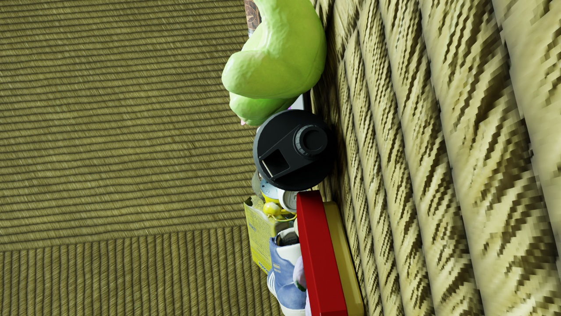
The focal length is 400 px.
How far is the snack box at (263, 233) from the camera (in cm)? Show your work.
Edges: (255, 195), (266, 273)
True size across the line of sight ≈ 16.8 cm
Apparent size = √((266 - 255)² + (273 - 195)²) = 79 px
Depth = focal length × true size / apparent size = 400 × 16.8 / 79 = 85.1 cm
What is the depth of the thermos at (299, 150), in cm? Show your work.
Edges: (252, 151), (335, 151)
True size across the line of sight ≈ 9.5 cm
Apparent size = 335 - 252 = 83 px
Depth = focal length × true size / apparent size = 400 × 9.5 / 83 = 45.8 cm
